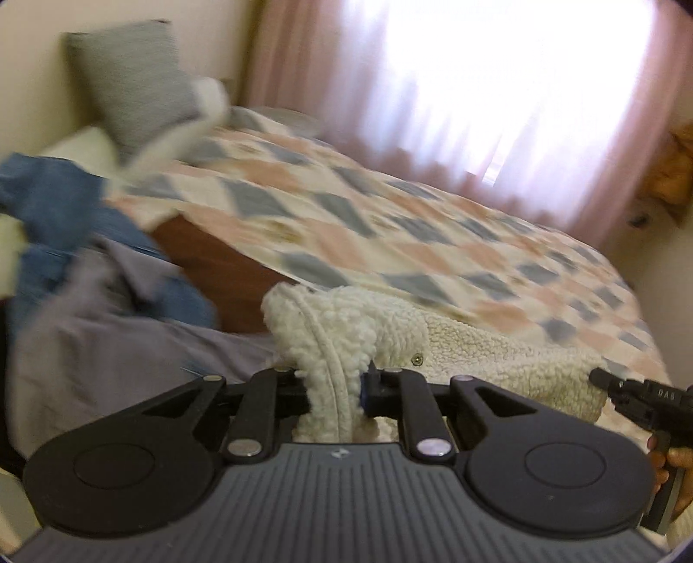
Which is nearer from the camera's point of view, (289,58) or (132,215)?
(132,215)

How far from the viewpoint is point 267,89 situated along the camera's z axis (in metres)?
1.537

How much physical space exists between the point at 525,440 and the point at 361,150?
1838 millimetres

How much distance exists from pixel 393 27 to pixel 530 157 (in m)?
1.040

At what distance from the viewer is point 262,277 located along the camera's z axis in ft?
1.869

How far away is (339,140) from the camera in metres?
1.711

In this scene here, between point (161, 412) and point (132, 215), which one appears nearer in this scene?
point (161, 412)

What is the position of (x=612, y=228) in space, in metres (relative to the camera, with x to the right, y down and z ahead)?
(1.881, -0.338, 1.632)

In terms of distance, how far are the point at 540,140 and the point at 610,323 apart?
3.593 feet

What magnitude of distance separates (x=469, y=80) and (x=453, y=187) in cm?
65.5

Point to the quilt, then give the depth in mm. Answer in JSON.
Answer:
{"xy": [390, 243], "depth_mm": 885}

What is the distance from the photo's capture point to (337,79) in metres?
1.480

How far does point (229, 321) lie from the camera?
463mm

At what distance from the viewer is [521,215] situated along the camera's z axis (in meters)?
1.796

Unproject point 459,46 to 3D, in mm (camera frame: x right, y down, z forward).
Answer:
(598, -1157, 1239)

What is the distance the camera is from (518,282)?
92.7 centimetres

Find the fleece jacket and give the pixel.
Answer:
(477, 355)

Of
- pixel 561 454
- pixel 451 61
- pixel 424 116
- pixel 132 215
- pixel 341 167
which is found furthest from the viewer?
pixel 424 116

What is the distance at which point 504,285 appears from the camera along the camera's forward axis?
2.935 feet
